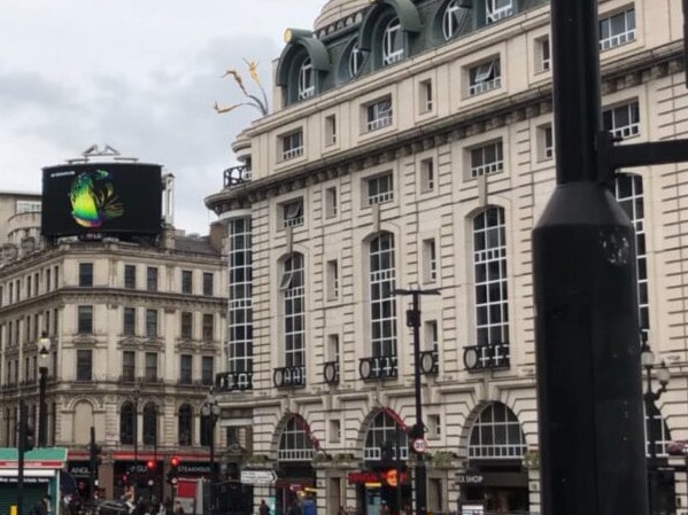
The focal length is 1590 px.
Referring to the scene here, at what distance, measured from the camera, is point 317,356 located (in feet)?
230

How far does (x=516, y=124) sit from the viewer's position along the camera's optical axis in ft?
197

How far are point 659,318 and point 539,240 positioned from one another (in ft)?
163

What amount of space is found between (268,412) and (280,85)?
51.7 ft

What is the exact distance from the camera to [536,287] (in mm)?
4613

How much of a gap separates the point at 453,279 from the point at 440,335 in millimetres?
2492

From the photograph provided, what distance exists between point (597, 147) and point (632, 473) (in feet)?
3.00

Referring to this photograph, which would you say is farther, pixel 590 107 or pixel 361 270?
pixel 361 270

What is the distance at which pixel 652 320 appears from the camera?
5349 centimetres

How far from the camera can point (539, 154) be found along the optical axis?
58862mm

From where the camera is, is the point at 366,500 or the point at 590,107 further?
the point at 366,500

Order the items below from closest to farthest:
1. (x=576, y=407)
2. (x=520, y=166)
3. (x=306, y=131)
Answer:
(x=576, y=407) → (x=520, y=166) → (x=306, y=131)

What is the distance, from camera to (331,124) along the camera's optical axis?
71434mm

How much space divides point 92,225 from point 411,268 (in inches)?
776

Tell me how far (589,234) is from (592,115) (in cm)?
34

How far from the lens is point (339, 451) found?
68.4m

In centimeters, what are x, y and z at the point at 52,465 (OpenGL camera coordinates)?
(-696, -499, -3776)

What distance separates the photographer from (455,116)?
62.3m

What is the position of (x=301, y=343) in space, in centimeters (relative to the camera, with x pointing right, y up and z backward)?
(-192, -388, -7206)

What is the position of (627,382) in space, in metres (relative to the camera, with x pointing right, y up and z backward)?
(0.79, -0.35, -4.57)

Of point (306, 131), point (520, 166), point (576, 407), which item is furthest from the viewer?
point (306, 131)

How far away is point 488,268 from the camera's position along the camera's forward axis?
60.9 meters

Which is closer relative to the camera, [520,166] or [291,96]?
[520,166]
